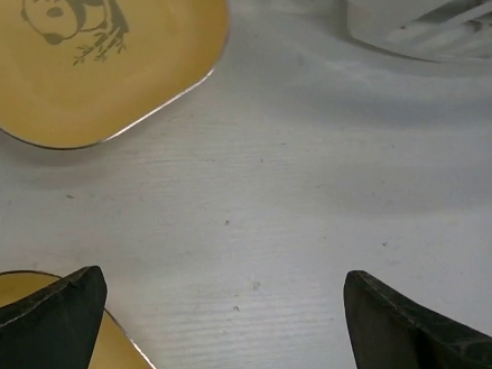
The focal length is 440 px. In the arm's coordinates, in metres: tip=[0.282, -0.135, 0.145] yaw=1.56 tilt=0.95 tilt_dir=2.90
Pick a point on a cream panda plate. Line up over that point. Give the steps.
Cream panda plate: at (68, 48)
Where the gripper would land: (167, 263)
Error right in the image ≈ -0.058 m
Error up in the image ≈ 0.122 m
Image right, in the arm's axes = (cos(yaw), sin(yaw)) = (cos(1.56), sin(1.56)) = (0.011, 1.000)
Image up, in the arm's axes = (-sin(yaw), cos(yaw)) = (-1.000, 0.011)
Move = error right × image right + error up × image up = -0.058 × (0.011, 1.000) + 0.122 × (-1.000, 0.011) = (-0.123, -0.057) m
New position = tip + move = (0.282, -0.135) + (-0.123, -0.057) = (0.159, -0.192) m
Length of the move = √((-0.123)² + (-0.057)²) = 0.136 m
Lined up before the move (within 0.02 m)? 0.136 ≥ 0.02, so no
